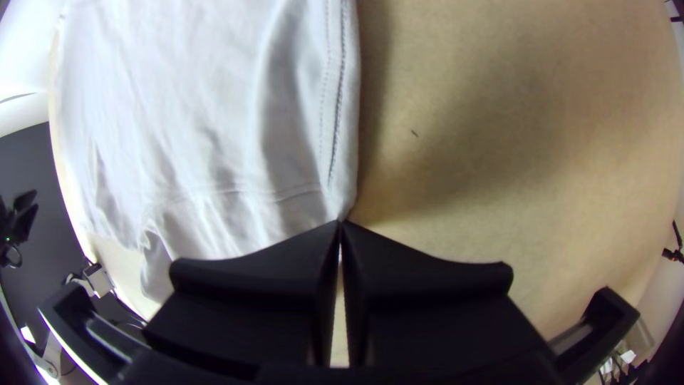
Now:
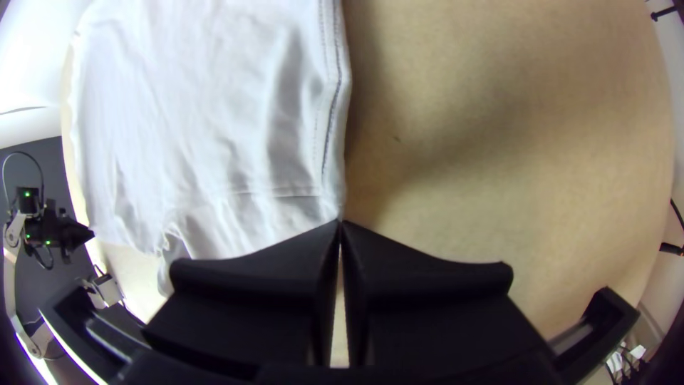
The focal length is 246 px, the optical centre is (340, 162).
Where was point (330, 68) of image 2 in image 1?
[332, 44]
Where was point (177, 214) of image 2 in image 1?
[154, 210]
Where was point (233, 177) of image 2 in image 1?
[216, 172]
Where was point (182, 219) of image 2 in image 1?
[160, 216]
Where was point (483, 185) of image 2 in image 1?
[508, 192]
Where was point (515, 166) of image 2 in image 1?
[543, 172]
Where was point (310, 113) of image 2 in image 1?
[309, 99]
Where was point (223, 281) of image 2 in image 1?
on the gripper
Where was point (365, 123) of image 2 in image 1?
[375, 113]
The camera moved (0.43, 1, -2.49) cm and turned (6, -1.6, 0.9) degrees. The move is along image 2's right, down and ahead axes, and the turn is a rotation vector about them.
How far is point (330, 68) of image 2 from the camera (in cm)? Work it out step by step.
In image 1: (332, 44)
Lens distortion: too large to triangulate
Depth by eye ≈ 11.9 cm
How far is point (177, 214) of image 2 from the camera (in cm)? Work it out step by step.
In image 1: (154, 210)
Lens distortion: too large to triangulate
Depth by eye ≈ 17.1 cm
